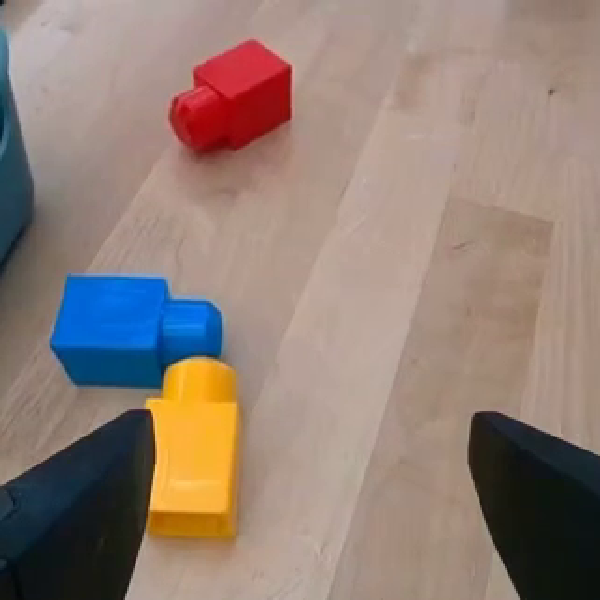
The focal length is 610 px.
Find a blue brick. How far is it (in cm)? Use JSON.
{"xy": [128, 329], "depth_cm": 21.7}
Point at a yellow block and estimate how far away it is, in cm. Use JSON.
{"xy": [195, 412], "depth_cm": 19.7}
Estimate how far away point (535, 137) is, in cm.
30.3
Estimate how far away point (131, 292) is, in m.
0.223
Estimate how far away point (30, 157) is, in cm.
30.9
